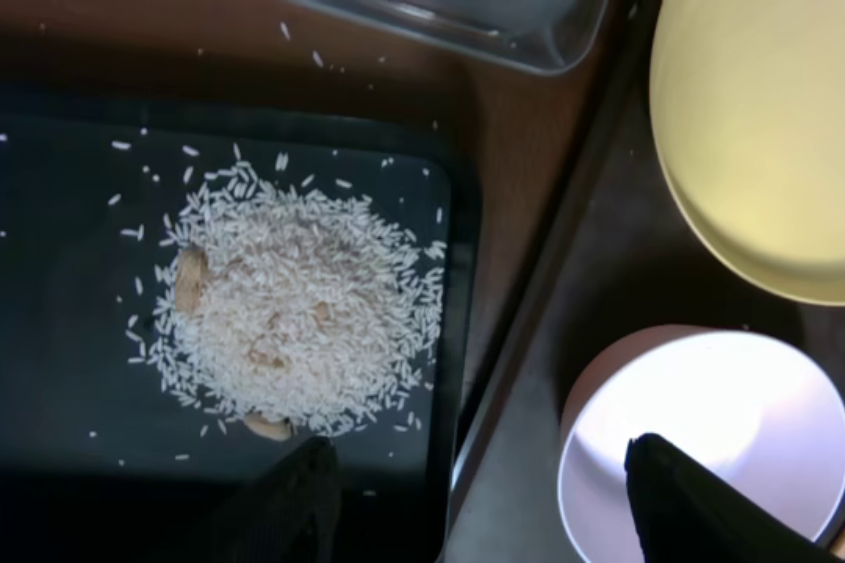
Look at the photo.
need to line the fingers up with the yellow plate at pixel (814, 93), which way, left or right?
Right
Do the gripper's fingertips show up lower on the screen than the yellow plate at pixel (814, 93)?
Yes
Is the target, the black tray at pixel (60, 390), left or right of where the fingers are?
Left
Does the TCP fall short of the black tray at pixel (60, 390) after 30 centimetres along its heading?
No
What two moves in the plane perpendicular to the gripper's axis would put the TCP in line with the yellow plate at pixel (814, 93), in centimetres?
Right: 14.4 centimetres, then up: 5.0 centimetres
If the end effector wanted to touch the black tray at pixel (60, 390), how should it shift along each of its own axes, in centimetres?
Left: 18.5 centimetres, then down: 6.9 centimetres, then forward: 10.7 centimetres
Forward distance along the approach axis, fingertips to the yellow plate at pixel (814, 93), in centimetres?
Approximately 15.9 centimetres
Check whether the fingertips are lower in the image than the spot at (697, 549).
No
